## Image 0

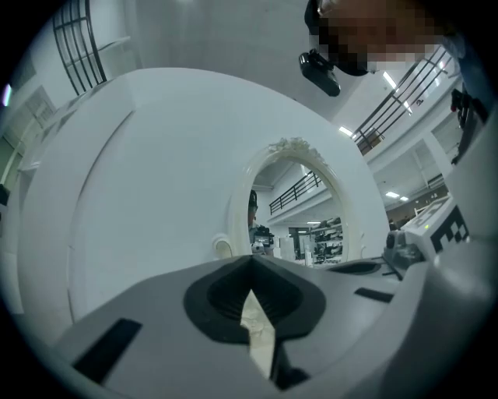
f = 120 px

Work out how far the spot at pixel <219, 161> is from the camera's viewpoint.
42.8 centimeters.
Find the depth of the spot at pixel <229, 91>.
69.3 centimeters.
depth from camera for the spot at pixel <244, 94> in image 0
71.1 centimeters.
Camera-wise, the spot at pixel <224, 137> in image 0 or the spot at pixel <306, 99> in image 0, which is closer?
The spot at pixel <224, 137> in image 0.
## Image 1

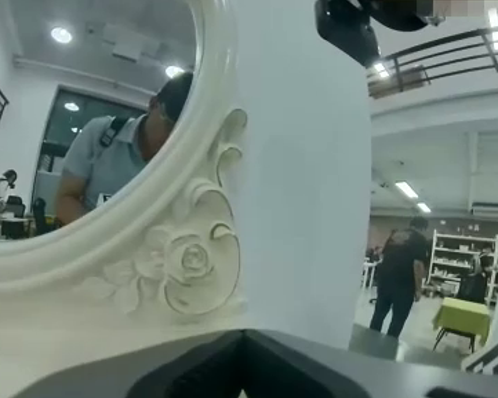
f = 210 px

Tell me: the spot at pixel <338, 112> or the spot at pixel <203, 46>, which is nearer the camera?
The spot at pixel <203, 46>.
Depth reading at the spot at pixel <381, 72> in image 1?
257.4 centimeters.
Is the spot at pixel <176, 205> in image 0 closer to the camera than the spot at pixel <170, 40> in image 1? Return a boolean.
False
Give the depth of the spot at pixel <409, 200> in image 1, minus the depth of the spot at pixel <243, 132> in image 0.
375.9 centimeters.
